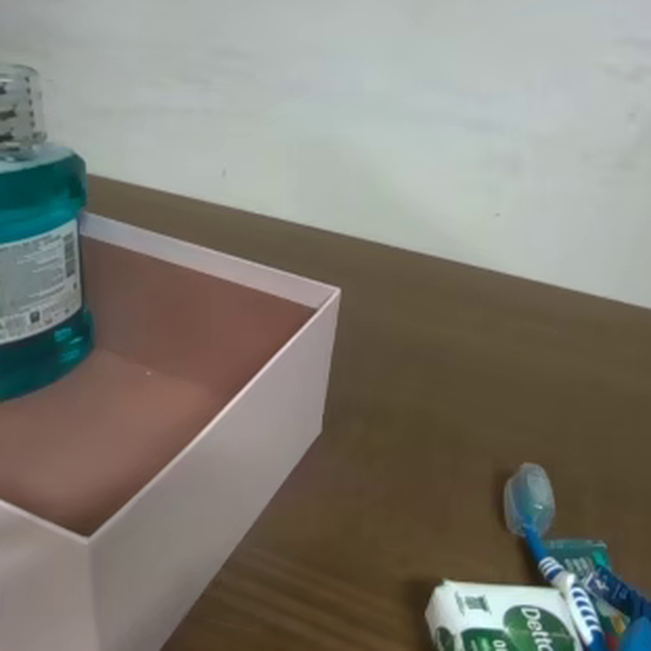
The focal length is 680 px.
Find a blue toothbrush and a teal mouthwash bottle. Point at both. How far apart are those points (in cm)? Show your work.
Blue toothbrush: pixel (528, 497), depth ~ 32.9 cm
Teal mouthwash bottle: pixel (13, 185), depth ~ 32.4 cm
Difference across the image ~ 29.0 cm
Depth difference = 32.9 - 32.4 = 0.5 cm
Total distance = sqrt(difference across the image**2 + depth difference**2) = sqrt(29.0**2 + 0.5**2) = 29.0 cm
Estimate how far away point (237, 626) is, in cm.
27.3
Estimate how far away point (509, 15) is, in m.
0.520
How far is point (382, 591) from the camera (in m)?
0.296
